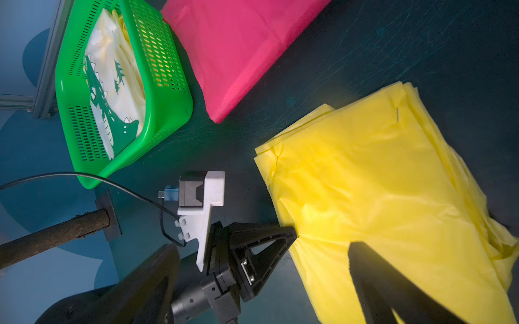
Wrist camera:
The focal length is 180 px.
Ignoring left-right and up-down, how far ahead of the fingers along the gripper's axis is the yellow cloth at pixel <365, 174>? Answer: 0.107 m
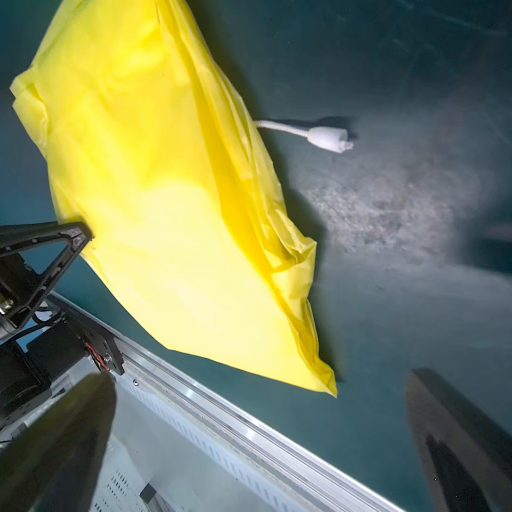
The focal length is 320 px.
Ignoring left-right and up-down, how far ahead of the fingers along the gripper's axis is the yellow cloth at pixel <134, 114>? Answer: 0.102 m
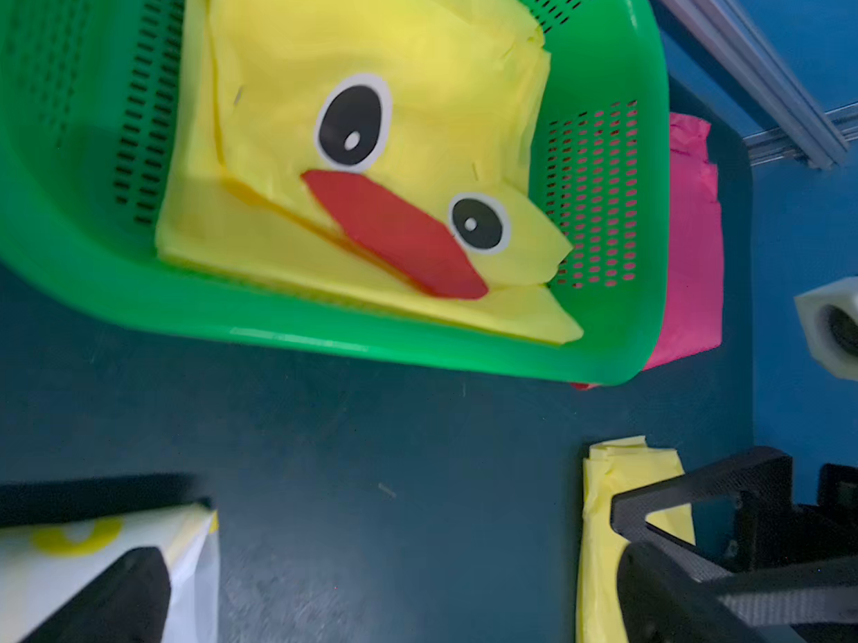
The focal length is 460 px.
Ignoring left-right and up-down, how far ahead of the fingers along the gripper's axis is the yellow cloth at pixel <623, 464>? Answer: 0.242 m
